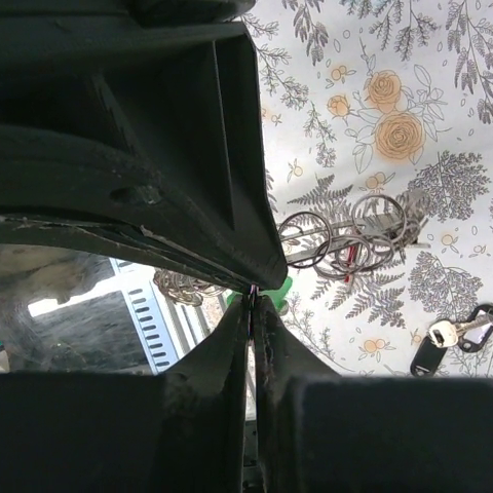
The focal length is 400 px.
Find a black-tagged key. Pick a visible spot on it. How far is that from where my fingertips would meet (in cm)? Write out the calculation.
Where the fingertips would meet: at (253, 301), depth ≈ 14.9 cm
Black-tagged key: at (428, 358), depth ≈ 36.9 cm
Ahead = object depth - fingertip depth = 36.9 - 14.9 = 22.0 cm
Right of the fingertips ≈ 16.1 cm
Down from the fingertips ≈ 8.1 cm
Total distance = √(ahead² + right² + down²) = √(22.0² + 16.1² + 8.1²) = 28.4 cm
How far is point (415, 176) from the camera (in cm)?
34.1
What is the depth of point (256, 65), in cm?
11.2
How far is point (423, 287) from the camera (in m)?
0.359
